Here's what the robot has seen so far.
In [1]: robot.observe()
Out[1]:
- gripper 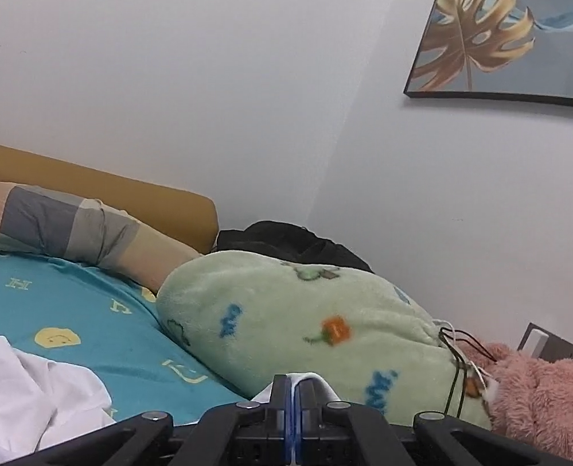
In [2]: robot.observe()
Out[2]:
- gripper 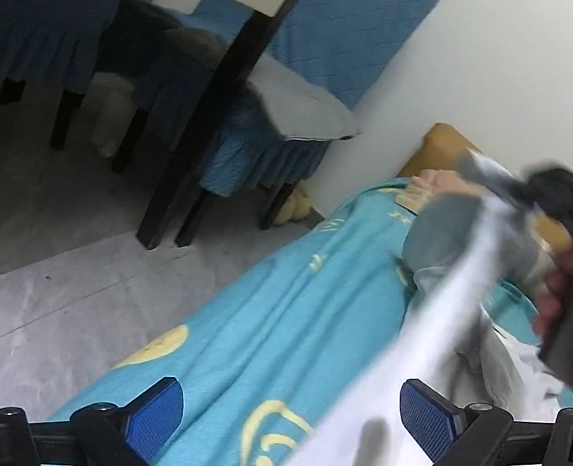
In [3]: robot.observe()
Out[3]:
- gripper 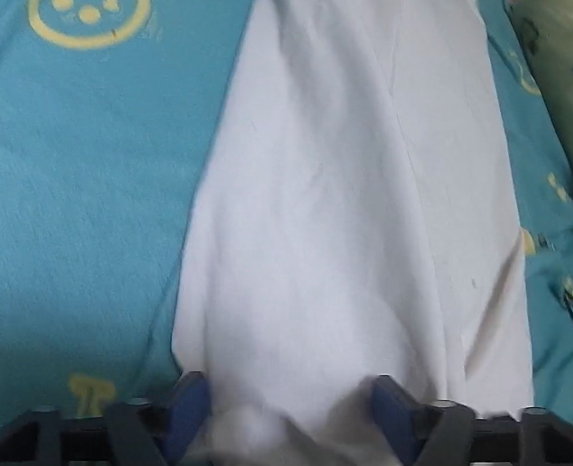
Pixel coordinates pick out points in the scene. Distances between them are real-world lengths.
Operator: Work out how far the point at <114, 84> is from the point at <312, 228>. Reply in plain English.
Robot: About 11.1cm apart.
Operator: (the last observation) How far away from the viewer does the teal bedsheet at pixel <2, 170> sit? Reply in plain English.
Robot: It's about 13.9cm away.
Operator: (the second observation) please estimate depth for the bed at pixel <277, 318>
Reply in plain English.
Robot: Looks like 33.8cm.
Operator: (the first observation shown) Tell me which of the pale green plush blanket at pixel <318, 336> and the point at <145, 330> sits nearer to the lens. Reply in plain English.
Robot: I'd say the pale green plush blanket at pixel <318, 336>.
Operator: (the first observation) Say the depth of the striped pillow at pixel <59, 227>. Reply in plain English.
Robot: It's about 85.8cm away.
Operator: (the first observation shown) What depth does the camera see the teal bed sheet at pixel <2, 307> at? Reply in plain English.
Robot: 55.0cm.
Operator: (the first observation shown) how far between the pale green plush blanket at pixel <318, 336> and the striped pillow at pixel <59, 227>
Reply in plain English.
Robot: Straight line: 63.0cm.
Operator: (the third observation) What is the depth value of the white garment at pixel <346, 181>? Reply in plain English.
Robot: It's 19.3cm away.
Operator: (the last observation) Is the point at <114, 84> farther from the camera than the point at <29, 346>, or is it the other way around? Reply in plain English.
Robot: The more distant is the point at <114, 84>.
